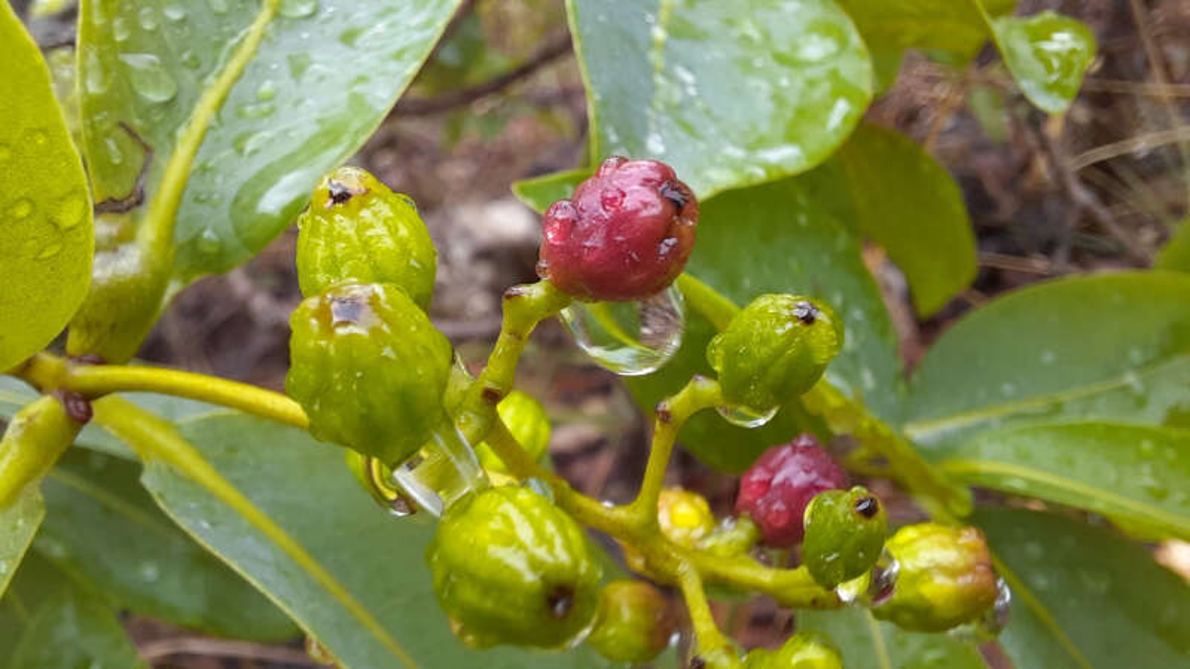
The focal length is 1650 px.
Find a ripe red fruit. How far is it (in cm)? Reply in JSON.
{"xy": [619, 232], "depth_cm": 7.7}
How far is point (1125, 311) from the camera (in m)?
0.126
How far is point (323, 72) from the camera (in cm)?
10.2
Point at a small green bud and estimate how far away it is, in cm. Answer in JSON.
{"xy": [368, 369], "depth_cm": 7.2}
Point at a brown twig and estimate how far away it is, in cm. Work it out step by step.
Location: (488, 85)
Edges: (397, 115), (568, 48)
Size in the image = sqrt((568 - 397)^2 + (115 - 48)^2) = 184 px
True size: about 2.1 cm
Depth = focal length * true size / size in the image = 1650 * 2.1 / 184 = 18.8 cm
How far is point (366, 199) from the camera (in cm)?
8.0
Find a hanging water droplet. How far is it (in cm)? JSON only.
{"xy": [628, 332], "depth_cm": 9.4}
